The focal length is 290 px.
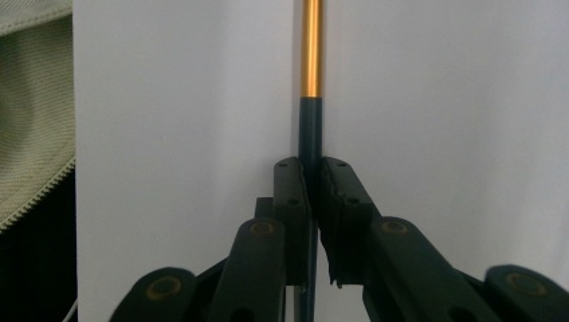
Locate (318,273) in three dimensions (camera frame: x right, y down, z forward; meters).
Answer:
(0.012, 0.038, 0.099)

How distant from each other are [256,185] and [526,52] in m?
0.105

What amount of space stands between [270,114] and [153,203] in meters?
0.057

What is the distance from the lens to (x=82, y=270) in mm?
119

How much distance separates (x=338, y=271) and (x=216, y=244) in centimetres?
5.7

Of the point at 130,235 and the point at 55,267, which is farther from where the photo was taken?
the point at 55,267

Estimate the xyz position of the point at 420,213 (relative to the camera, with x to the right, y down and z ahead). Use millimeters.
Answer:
(52, 20, 111)

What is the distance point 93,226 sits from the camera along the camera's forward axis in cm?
11.5

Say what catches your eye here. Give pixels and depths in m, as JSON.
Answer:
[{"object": "thin makeup brush", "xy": [310, 101], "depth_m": 0.101}]

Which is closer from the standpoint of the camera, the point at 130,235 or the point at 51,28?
the point at 130,235

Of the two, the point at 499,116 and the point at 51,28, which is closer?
the point at 499,116

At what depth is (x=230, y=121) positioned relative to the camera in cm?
10.7

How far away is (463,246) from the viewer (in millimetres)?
113

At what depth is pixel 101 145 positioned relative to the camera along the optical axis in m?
0.109

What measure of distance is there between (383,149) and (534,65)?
5.9cm

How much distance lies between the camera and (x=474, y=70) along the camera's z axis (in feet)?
0.332

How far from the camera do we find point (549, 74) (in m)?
0.101

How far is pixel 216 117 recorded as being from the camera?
10.6cm
